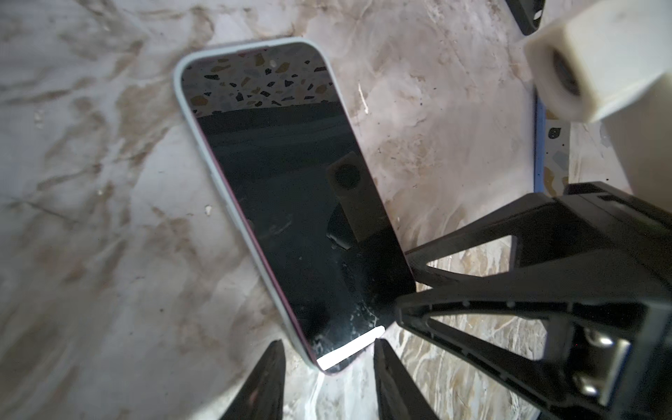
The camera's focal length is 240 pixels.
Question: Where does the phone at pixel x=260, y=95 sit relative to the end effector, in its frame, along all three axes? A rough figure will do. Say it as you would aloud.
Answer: Left by one inch, up by three inches, forward by three inches

